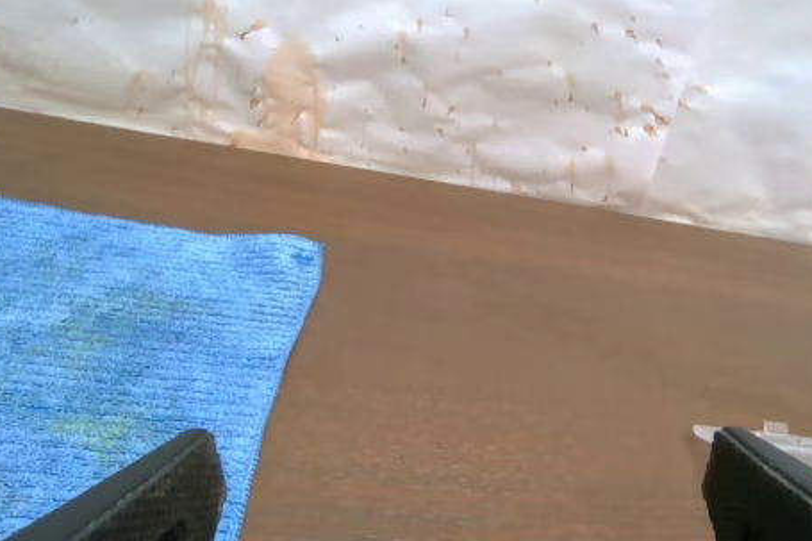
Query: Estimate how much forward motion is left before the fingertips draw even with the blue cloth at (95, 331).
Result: 191 millimetres
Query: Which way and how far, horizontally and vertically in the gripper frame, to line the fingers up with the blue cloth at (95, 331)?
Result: 217 millimetres to the left and 115 millimetres down
